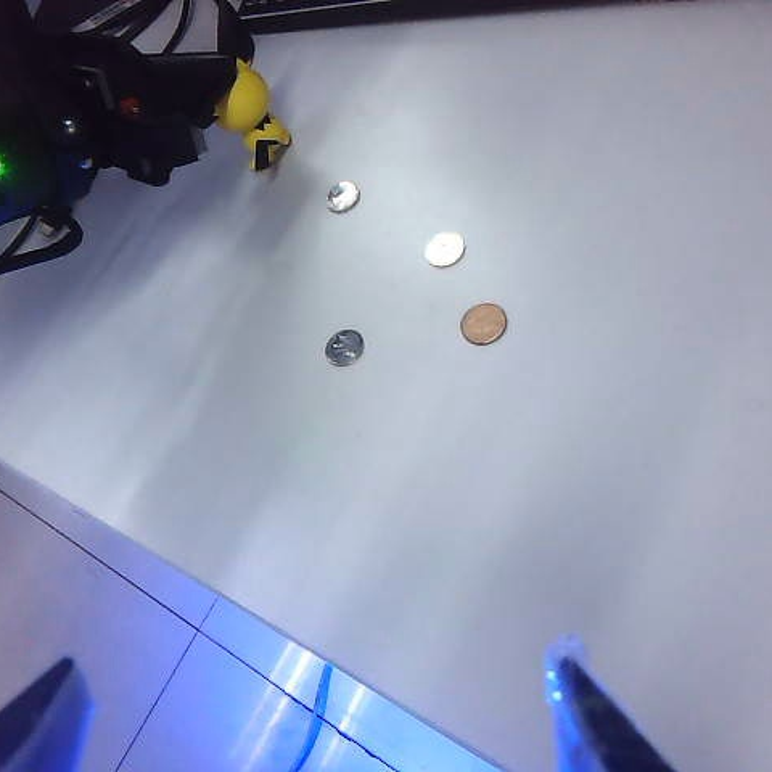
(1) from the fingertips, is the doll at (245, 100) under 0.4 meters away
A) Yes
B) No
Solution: A
